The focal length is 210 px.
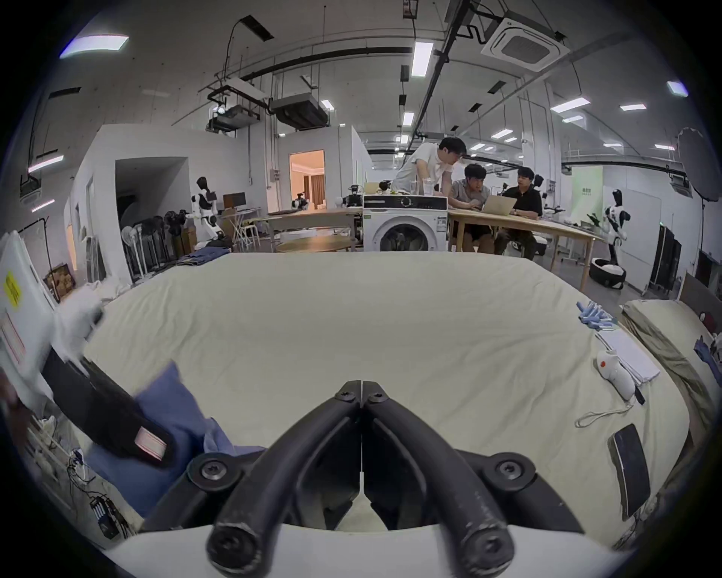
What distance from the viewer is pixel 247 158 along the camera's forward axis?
4.851m

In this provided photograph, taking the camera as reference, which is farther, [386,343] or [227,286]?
[227,286]

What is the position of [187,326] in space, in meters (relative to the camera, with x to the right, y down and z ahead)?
(-0.424, 0.092, 0.407)

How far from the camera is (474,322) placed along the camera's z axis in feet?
1.377

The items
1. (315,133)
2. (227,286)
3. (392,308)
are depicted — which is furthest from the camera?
(315,133)

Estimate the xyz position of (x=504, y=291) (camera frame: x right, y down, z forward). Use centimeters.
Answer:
(43.5, 0.8, 55.2)

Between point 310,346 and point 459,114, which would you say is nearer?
point 310,346

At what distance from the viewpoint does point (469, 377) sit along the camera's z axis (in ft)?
0.933

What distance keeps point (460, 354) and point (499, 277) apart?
1.583 ft

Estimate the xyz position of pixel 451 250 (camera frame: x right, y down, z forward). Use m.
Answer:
(0.644, -0.277, 1.425)

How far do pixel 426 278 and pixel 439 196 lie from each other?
924mm

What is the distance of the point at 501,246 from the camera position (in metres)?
1.961

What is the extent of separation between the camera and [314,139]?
520.3 centimetres

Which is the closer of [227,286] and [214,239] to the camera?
[227,286]

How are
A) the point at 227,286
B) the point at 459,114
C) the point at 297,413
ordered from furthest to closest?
the point at 459,114 > the point at 227,286 > the point at 297,413

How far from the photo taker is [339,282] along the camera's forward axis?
2.135ft

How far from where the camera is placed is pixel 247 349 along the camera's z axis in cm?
35.6

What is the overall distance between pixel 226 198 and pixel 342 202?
3.548m

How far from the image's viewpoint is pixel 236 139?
14.567 ft

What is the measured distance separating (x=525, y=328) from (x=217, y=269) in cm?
110.8

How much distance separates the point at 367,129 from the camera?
269.99 inches

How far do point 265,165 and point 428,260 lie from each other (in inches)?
240.15

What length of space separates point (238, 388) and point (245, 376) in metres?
0.027
